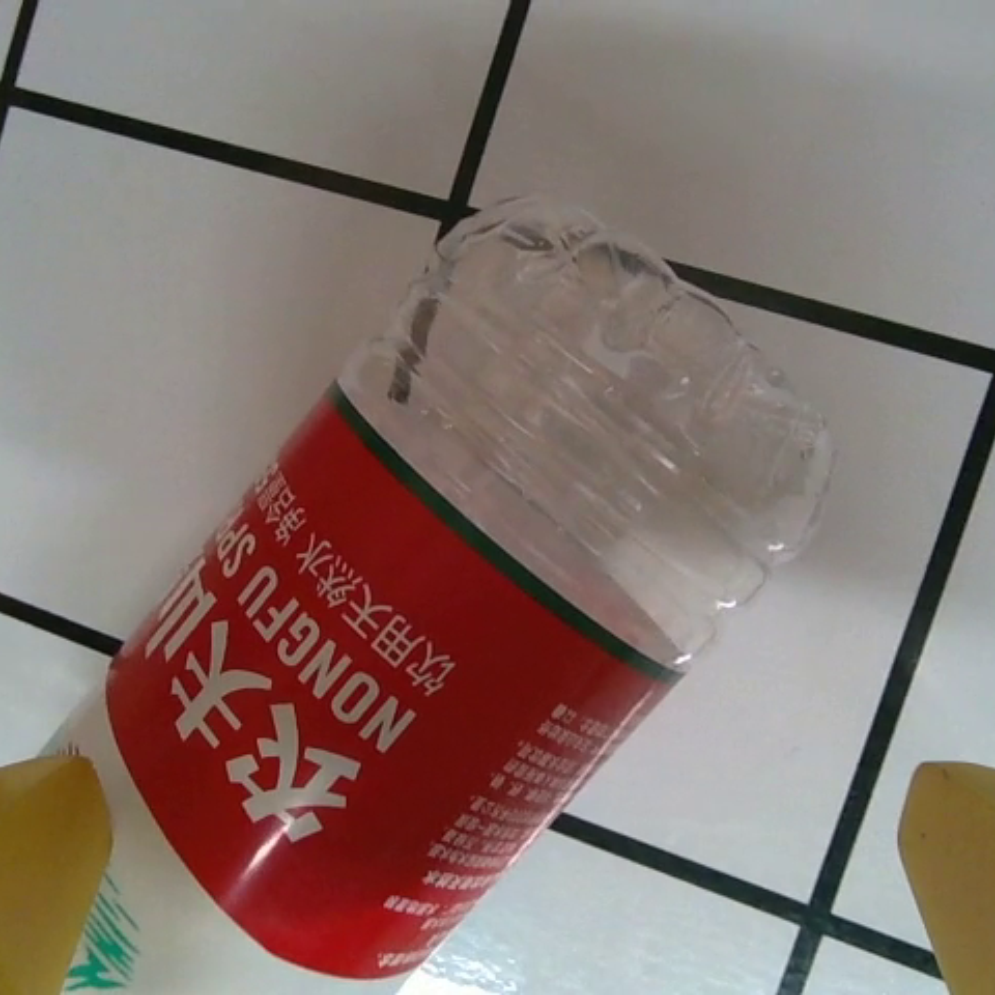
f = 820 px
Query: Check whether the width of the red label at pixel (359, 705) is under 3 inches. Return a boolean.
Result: true
